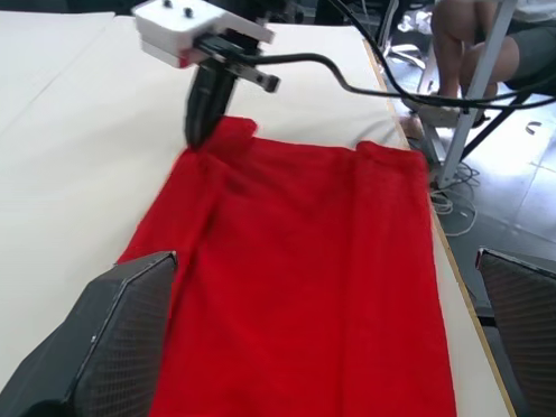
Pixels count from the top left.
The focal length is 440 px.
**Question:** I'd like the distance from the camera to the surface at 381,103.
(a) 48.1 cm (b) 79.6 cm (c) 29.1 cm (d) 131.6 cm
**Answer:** a

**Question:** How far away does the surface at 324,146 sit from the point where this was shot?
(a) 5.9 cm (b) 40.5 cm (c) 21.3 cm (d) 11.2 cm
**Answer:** b

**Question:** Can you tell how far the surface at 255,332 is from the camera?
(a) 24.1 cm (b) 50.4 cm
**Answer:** a

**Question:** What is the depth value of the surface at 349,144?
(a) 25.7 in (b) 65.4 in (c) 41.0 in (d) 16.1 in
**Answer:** d

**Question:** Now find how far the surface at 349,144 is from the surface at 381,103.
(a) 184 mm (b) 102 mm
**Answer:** b

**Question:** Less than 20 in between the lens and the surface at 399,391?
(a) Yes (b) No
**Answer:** a

